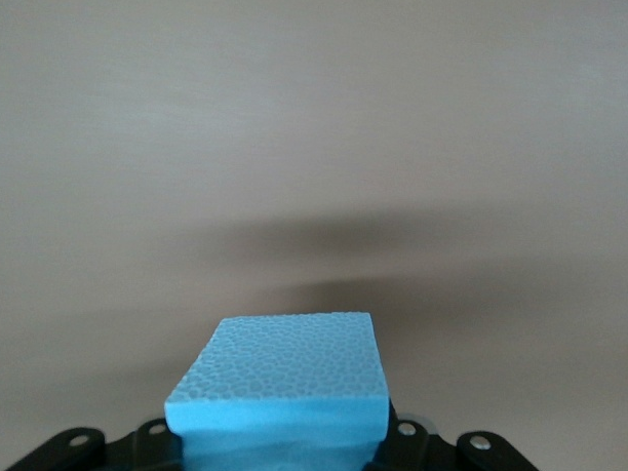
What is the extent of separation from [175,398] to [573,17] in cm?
31.9

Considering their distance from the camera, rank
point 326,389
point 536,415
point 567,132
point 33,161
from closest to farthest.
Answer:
point 326,389
point 33,161
point 567,132
point 536,415

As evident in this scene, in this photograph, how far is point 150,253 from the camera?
27.1 centimetres

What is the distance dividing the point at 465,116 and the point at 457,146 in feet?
0.07

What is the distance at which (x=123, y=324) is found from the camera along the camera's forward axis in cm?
27.9

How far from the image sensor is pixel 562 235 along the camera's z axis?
291 millimetres

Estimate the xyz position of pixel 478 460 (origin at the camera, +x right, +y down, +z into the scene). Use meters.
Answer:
(0.041, 0.056, 0.098)

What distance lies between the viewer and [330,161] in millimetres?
268

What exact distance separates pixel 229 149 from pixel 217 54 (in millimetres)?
58

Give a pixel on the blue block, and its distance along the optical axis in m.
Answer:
[287, 364], 0.127 m

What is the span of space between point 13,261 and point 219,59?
0.19 m

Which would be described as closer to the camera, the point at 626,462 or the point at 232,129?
the point at 232,129

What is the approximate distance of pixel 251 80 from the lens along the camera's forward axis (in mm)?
254

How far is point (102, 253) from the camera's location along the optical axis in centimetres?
26.8

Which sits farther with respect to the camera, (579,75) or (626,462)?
(626,462)

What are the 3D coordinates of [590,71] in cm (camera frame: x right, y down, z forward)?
(18.9, -11.2, 26.8)

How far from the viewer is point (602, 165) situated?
0.924 ft

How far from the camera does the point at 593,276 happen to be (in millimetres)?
299
